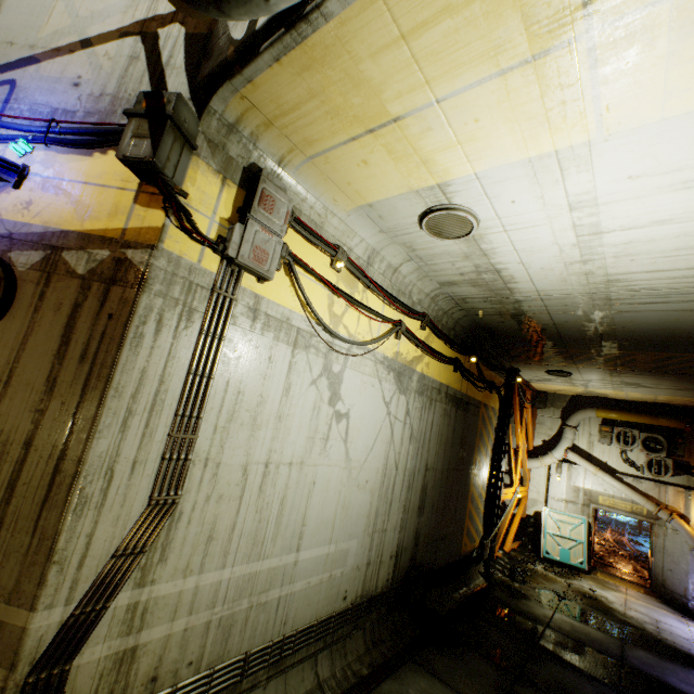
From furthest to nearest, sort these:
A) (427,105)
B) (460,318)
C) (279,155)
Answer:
(460,318), (279,155), (427,105)

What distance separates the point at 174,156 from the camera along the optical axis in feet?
11.3

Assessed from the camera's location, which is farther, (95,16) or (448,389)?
(448,389)

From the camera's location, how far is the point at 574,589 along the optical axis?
1180 centimetres

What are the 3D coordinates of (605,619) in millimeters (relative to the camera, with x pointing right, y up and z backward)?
(7412, -7816, -9945)

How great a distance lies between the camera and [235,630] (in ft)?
14.2

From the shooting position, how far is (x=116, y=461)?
326 centimetres

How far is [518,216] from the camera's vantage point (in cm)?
464

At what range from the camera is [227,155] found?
3.99 m

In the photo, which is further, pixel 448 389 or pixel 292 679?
pixel 448 389

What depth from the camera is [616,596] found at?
11.9 meters

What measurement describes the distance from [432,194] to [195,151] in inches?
113

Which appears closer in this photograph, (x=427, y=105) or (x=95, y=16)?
(x=427, y=105)

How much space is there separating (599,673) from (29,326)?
1160 centimetres

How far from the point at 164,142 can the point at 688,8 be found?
4108 millimetres

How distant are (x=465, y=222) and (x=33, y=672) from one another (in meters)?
6.47

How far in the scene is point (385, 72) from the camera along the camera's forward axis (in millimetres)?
3105

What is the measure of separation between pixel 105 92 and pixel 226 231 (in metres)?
2.01

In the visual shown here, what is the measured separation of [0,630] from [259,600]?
2631 mm

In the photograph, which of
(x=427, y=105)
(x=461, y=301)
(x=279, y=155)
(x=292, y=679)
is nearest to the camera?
(x=427, y=105)

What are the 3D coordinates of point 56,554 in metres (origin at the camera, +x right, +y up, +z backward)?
(-2.46, -1.76, -2.94)

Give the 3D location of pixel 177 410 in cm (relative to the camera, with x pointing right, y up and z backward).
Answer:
(-178, -67, -364)

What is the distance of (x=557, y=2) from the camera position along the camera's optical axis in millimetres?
2381
